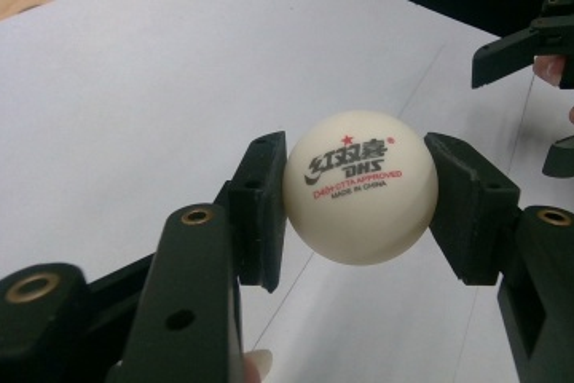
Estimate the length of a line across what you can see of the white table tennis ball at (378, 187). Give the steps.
Actual size ≈ 4.0 cm
Edges: (284, 187), (436, 187)
Size in pixels = 436 − 284 = 152 px
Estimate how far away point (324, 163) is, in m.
0.085
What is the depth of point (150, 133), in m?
0.224
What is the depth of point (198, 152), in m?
0.222
